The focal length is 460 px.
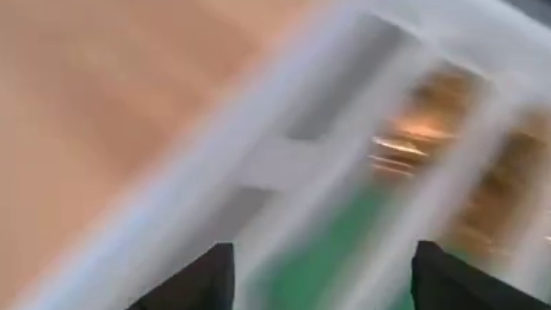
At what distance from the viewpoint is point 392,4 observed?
0.329 m

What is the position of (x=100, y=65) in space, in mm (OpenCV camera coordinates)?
(-119, -60, 319)

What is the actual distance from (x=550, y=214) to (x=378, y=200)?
100mm

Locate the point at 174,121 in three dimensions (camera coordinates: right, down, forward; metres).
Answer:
(-0.066, -0.021, 0.303)

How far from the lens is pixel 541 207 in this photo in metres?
0.262

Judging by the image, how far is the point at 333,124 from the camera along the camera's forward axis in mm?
300

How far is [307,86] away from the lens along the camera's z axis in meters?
0.312

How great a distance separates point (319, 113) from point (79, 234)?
0.166 meters

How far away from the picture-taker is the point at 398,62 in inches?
12.45

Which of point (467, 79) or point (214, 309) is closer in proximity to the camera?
point (214, 309)

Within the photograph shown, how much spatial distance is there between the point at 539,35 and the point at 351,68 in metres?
0.119

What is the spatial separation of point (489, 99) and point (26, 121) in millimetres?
299

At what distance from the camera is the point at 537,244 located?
0.825ft

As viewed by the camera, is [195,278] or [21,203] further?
[21,203]

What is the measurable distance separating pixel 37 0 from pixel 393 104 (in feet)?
0.864

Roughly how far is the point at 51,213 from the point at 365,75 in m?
0.218

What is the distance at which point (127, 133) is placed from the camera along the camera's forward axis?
0.976 feet

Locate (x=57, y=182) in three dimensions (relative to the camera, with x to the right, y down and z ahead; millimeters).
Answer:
(-133, 17, 281)

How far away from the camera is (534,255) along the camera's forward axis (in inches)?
9.78

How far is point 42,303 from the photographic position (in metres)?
0.246
